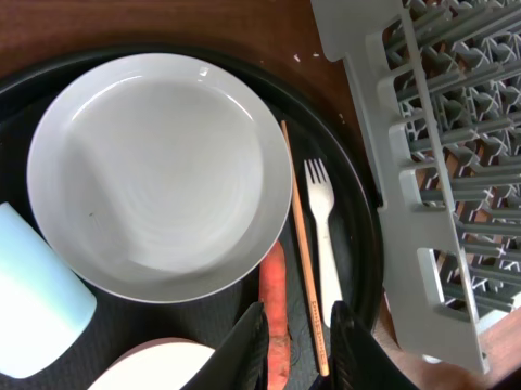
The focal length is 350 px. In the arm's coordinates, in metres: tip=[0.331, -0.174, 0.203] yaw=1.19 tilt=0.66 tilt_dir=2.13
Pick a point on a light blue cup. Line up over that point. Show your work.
Light blue cup: at (25, 303)
Spot straight below the gripper: (193, 250)
Gap right in the picture ≈ -0.096 m
Gap up in the picture ≈ -0.021 m
Picture right, in the arm's axes = (cos(yaw), sin(yaw)) = (cos(1.19), sin(1.19)) = (0.372, 0.928)
Picture up, in the arm's axes = (-sin(yaw), cos(yaw)) = (-0.928, 0.372)
Move = gap right · picture right + gap up · picture up = -0.096 · (0.372, 0.928) + (-0.021) · (-0.928, 0.372) = (-0.016, -0.097) m
Goal = tip + move = (0.331, -0.174) + (-0.016, -0.097) = (0.315, -0.271) m
Length of the move = √((-0.016)² + (-0.097)²) = 0.098 m
Lined up before moving (within 0.02 m)? 0.098 ≥ 0.02, so no
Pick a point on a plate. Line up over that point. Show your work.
Plate: at (161, 169)
Spot straight below the gripper: (193, 250)
Gap right in the picture ≈ -0.027 m
Gap up in the picture ≈ 0.065 m
Picture right, in the arm's axes = (cos(yaw), sin(yaw)) = (cos(1.19), sin(1.19)) = (0.372, 0.928)
Picture up, in the arm's axes = (-sin(yaw), cos(yaw)) = (-0.928, 0.372)
Move = gap right · picture right + gap up · picture up = -0.027 · (0.372, 0.928) + 0.065 · (-0.928, 0.372) = (-0.070, -0.001) m
Goal = tip + move = (0.331, -0.174) + (-0.070, -0.001) = (0.261, -0.175) m
Length of the move = √((-0.070)² + (-0.001)²) = 0.070 m
Lined up before moving (within 0.02 m)? 0.070 ≥ 0.02, so no
